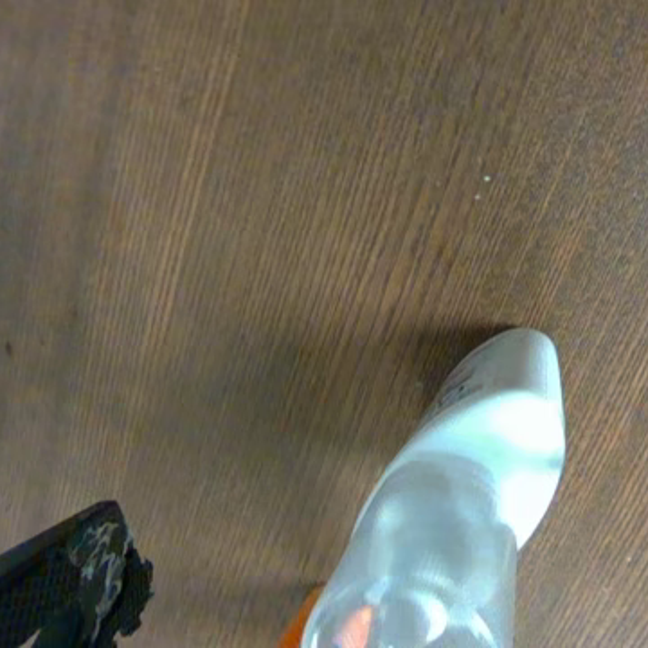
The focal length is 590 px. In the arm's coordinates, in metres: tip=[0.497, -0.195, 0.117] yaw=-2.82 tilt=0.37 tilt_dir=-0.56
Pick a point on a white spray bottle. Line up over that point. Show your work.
White spray bottle: pixel (420, 587)
Where the gripper would land: (407, 536)
Gap right in the image ≈ 0.004 m
Gap up in the image ≈ -0.003 m
Image right, in the arm's axes = (cos(yaw), sin(yaw)) = (cos(-2.82), sin(-2.82)) = (-0.949, -0.316)
Image up, in the arm's axes = (-sin(yaw), cos(yaw)) = (0.316, -0.949)
Move = gap right · image right + gap up · image up = 0.004 · (-0.949, -0.316) + (-0.003) · (0.316, -0.949) = (-0.005, 0.002) m
Goal = tip + move = (0.497, -0.195) + (-0.005, 0.002) = (0.492, -0.193) m
Distance to move = √((-0.005)² + 0.002²) = 0.005 m
Lined up already (within 0.02 m)? 0.005 < 0.02, so yes
